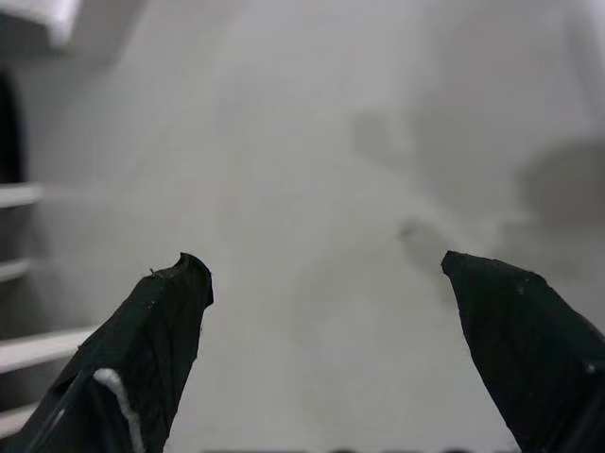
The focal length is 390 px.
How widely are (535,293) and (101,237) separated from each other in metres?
0.854

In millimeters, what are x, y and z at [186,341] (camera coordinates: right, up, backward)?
(-27, -26, -86)

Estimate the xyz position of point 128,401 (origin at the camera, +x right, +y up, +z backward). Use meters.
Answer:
(-0.029, -0.029, -0.063)

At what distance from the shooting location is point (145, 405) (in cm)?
6.7

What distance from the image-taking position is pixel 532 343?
2.77 inches

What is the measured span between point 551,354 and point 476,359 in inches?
1.05

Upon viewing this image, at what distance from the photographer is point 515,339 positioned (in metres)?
0.075

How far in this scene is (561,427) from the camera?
0.064 metres

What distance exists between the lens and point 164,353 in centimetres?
7.5

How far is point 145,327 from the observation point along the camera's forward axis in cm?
6.8

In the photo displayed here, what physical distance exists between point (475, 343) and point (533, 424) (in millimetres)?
22

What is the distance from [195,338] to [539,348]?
0.241 feet

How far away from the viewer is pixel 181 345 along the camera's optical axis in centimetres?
8.3

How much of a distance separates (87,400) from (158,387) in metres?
0.015

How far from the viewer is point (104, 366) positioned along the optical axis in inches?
2.38

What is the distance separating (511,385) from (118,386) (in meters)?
0.073

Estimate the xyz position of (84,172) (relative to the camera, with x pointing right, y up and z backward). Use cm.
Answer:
(-47.0, 11.4, -81.5)

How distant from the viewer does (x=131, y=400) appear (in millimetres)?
64
